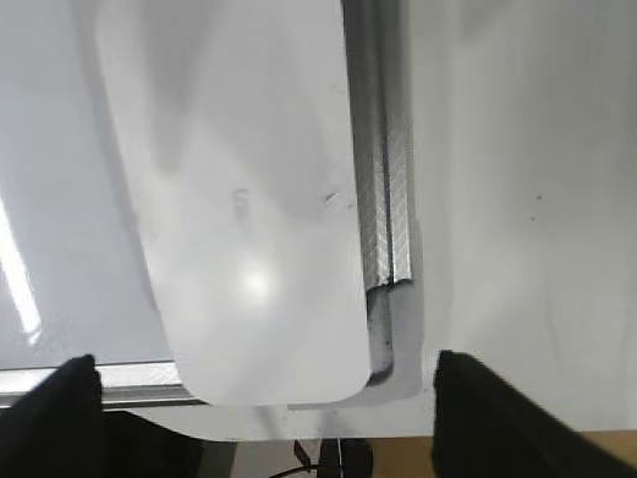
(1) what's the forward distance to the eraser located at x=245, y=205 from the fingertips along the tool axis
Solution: In the gripper's forward direction, the gap from the tips to the eraser located at x=245, y=205 measures 0.059 m.
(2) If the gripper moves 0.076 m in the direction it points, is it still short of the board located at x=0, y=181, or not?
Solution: yes
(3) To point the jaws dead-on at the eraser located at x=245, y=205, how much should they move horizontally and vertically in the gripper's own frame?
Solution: The lateral and vertical move bringing the gripper in line with the eraser located at x=245, y=205 is 0.004 m to the left and 0.020 m up.
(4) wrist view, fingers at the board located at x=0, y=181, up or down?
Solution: In the wrist camera frame, the gripper points at the board located at x=0, y=181 by going up.
